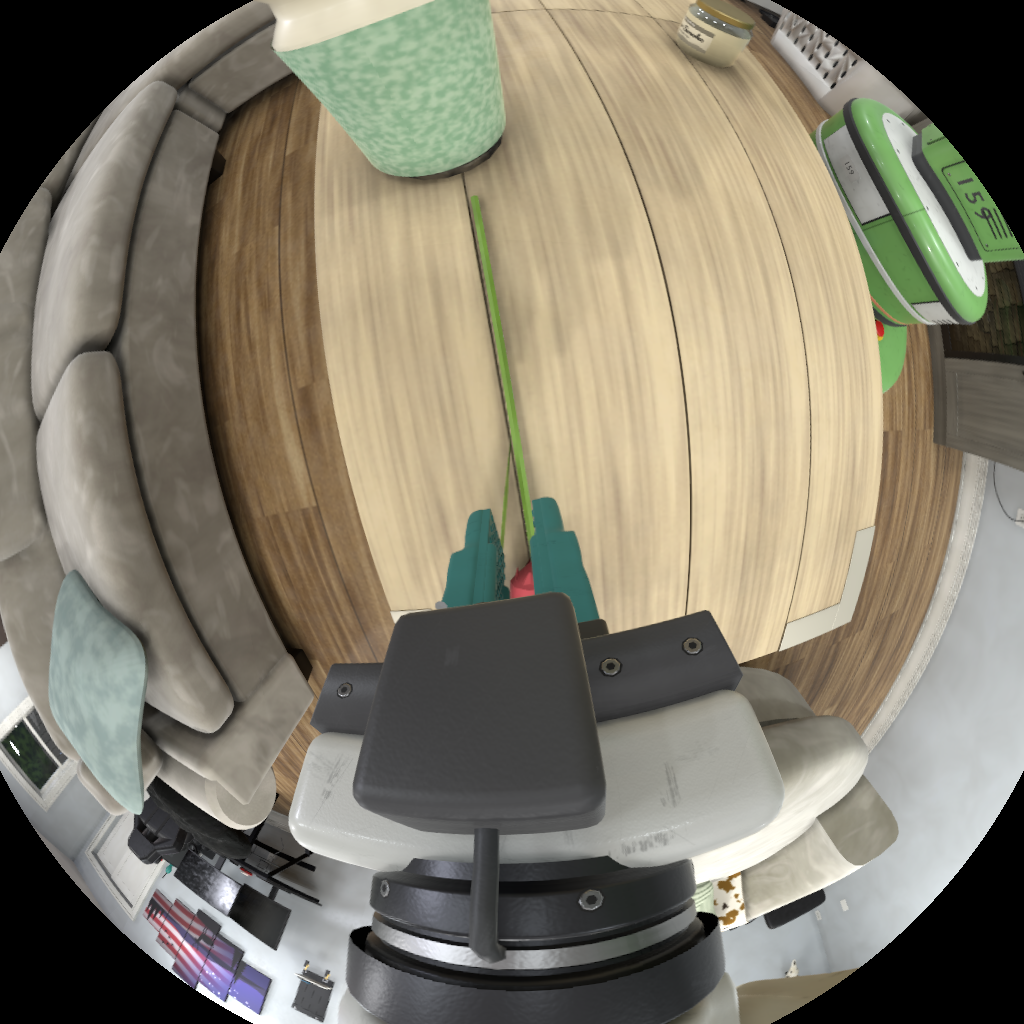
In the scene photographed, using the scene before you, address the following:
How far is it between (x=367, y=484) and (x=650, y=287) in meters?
0.256

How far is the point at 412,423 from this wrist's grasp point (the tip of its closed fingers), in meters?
0.128

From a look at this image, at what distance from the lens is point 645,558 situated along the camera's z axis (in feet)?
0.842

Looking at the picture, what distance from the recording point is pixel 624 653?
0.211 ft

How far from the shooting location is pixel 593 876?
0.028 m

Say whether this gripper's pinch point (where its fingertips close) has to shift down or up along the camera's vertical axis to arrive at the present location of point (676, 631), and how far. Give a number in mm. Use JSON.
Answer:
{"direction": "down", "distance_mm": 18}

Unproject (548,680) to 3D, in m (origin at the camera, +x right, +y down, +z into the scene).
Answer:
(0.005, 0.022, 0.041)

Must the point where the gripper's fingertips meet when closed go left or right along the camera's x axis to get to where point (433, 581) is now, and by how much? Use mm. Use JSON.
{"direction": "left", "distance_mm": 67}

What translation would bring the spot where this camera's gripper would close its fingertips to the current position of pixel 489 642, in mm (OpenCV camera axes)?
(-6, 11, -110)

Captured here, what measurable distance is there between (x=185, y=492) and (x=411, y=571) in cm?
72.6

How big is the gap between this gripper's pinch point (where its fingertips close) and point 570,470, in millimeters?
97

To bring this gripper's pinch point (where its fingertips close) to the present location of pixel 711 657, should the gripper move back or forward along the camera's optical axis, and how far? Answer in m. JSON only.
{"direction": "back", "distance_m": 0.101}

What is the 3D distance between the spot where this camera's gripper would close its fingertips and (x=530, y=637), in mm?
111

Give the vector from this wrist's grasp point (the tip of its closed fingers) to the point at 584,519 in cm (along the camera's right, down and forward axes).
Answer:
(5.1, -0.2, 9.2)

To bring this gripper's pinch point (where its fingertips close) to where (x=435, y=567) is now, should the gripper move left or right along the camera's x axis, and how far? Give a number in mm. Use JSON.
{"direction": "left", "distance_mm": 64}

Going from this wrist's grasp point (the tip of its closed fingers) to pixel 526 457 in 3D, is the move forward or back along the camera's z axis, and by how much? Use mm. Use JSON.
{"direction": "forward", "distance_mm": 80}

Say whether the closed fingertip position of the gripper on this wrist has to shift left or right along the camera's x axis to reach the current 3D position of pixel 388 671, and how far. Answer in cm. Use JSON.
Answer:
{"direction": "left", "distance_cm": 2.1}

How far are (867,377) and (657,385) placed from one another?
249mm

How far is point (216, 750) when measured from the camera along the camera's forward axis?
0.436 meters

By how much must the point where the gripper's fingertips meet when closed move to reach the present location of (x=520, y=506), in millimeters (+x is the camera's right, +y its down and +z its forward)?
(4, -12, 92)
